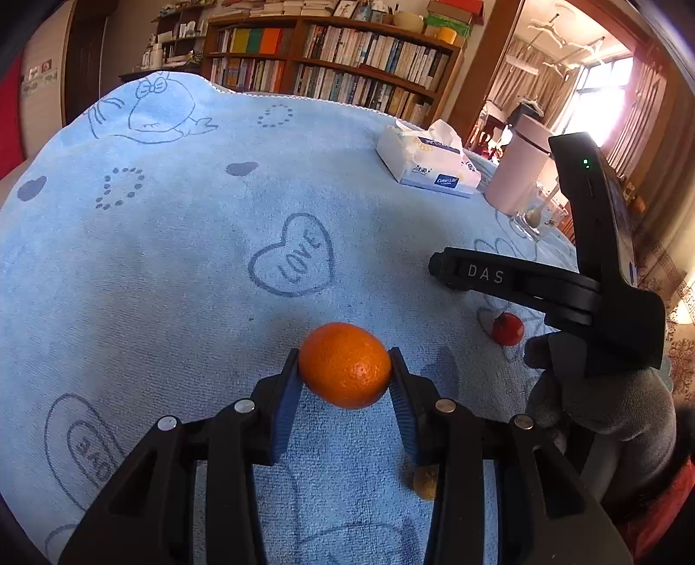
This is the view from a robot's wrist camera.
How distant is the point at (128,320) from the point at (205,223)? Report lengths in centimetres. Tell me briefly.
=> The distance is about 9.3 cm.
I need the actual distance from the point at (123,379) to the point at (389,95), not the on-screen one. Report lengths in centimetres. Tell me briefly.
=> It comes to 138.1 cm.
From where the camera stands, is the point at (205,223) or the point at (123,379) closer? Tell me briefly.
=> The point at (123,379) is closest.
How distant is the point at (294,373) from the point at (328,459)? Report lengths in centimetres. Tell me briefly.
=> 5.2 cm
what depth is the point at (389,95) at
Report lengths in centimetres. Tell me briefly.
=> Roughly 103.1 cm from the viewpoint.
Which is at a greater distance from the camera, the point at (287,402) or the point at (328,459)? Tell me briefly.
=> It's the point at (328,459).
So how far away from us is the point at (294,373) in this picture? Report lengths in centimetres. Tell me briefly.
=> Its depth is about 10.0 cm.
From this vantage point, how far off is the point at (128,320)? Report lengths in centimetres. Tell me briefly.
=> Close to 11.8 cm.
